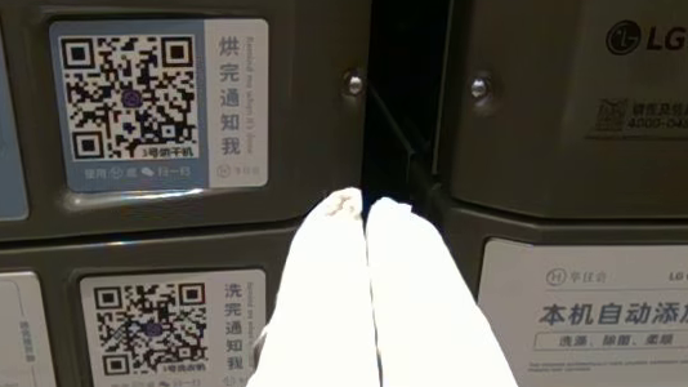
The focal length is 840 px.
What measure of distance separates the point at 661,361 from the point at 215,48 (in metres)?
0.32

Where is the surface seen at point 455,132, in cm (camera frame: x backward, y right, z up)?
(-47.0, 5.9, 3.2)

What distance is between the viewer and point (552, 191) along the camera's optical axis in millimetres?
458

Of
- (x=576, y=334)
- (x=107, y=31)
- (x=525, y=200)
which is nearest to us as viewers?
(x=107, y=31)

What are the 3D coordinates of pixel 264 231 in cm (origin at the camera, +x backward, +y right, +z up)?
(-45.2, -4.3, -2.0)

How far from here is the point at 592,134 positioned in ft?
1.46

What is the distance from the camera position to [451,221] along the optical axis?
0.49 meters

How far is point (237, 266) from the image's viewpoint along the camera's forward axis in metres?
0.46

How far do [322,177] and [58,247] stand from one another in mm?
142

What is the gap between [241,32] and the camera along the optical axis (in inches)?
15.90

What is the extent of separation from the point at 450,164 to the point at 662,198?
0.11m

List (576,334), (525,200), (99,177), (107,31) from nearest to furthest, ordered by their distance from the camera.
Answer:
(107,31) < (99,177) < (525,200) < (576,334)

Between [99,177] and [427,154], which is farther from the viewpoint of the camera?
[427,154]

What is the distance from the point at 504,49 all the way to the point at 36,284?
0.877ft

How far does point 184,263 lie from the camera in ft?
1.47

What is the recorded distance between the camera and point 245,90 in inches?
16.38

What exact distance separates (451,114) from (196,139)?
141 millimetres

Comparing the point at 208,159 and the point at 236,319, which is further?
the point at 236,319

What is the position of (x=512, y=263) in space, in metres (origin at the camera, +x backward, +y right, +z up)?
(-0.480, 0.093, -0.040)

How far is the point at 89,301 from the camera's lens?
1.471 feet

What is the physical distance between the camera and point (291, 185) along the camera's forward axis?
444mm

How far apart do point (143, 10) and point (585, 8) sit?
0.21m
